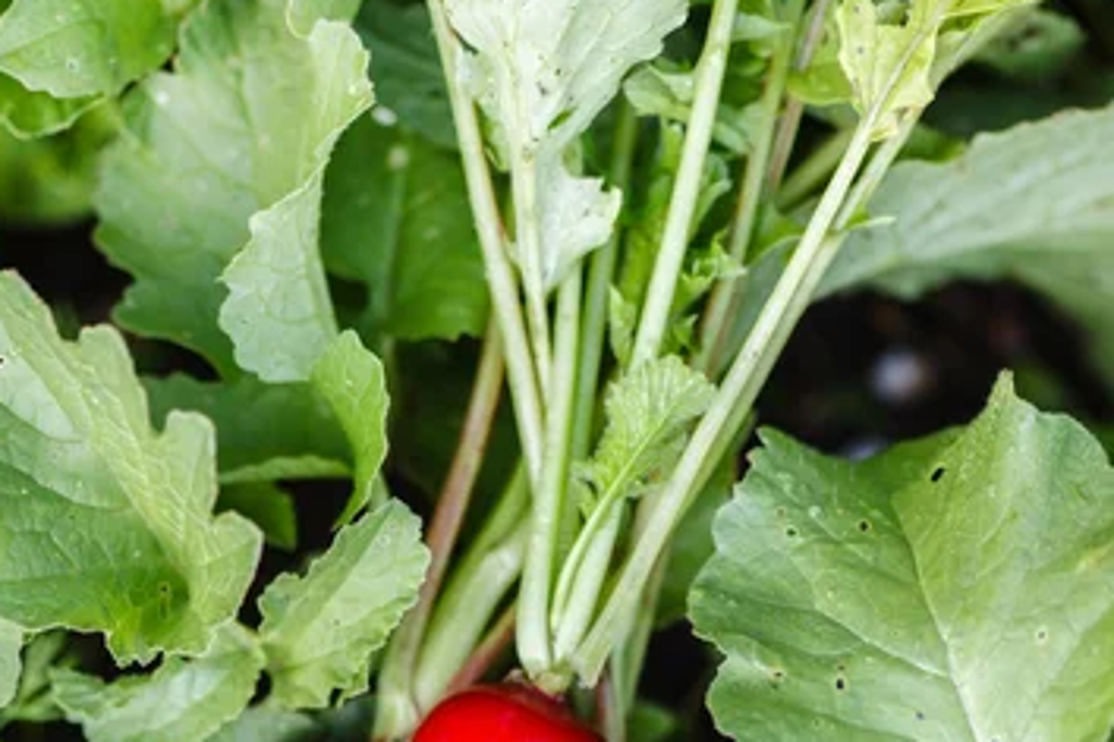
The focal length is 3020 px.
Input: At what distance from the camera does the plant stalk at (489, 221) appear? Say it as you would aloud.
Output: sixteen inches
